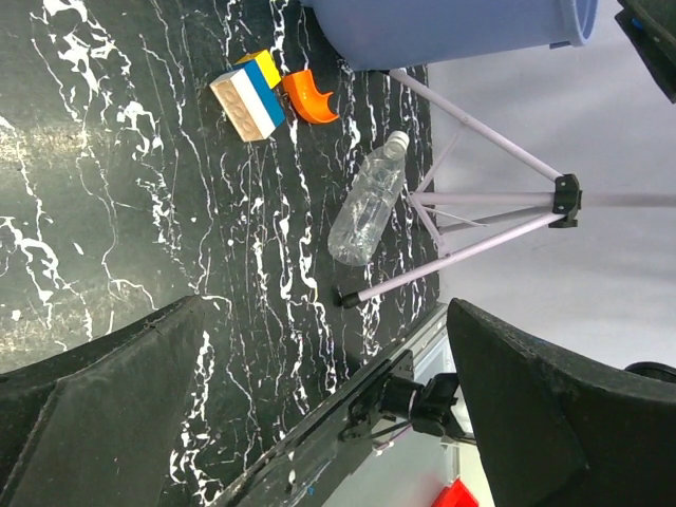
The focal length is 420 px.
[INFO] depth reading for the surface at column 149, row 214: 13.7 inches
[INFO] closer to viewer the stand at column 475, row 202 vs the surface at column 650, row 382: The surface at column 650, row 382
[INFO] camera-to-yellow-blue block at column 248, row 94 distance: 15.1 inches
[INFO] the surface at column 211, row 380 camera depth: 16.3 inches
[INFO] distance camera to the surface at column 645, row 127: 23.4 inches
